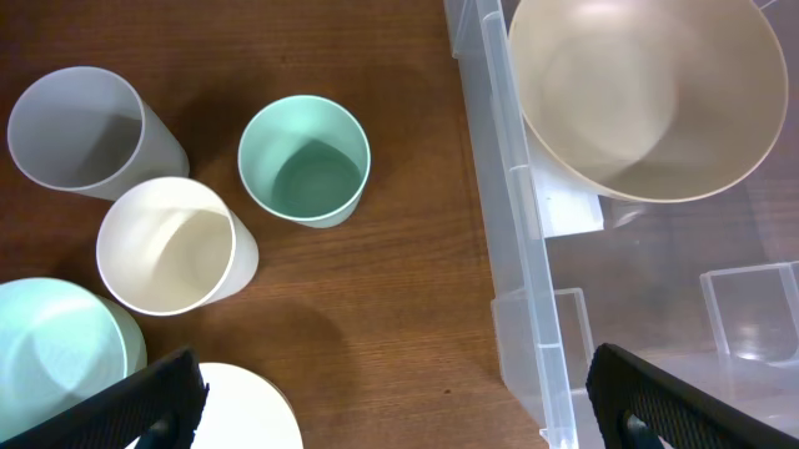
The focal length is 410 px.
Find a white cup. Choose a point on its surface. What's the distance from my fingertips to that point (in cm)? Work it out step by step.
Where the fingertips would meet: pixel (396, 369), depth ≈ 9.5 cm
White cup: pixel (176, 242), depth ≈ 28.9 cm
Ahead = object depth - fingertip depth = 28.9 - 9.5 = 19.4 cm
Right of the fingertips ≈ -16.0 cm
Down from the fingertips ≈ -2.2 cm
Straight-line distance = sqrt(ahead^2 + right^2 + down^2) = sqrt(19.4^2 + (-16.0)^2 + (-2.2)^2) = 25.2 cm
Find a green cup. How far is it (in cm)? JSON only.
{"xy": [303, 147], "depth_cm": 29.9}
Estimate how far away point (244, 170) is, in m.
0.237
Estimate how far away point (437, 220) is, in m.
0.321
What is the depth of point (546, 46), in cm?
33.6
